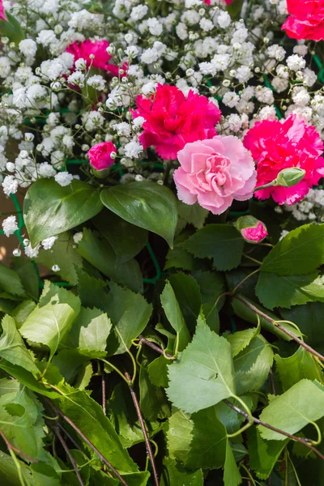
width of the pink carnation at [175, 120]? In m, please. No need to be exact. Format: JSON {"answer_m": 0.05}
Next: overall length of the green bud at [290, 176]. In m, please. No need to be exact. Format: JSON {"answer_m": 0.02}
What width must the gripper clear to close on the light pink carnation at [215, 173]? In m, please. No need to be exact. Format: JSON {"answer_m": 0.05}
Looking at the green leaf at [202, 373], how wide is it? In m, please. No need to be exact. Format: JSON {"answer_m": 0.05}
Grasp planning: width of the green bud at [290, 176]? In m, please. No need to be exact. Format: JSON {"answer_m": 0.01}
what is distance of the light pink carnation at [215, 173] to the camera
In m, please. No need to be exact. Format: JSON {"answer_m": 0.51}
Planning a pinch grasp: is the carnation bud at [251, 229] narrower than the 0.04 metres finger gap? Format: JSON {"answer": true}
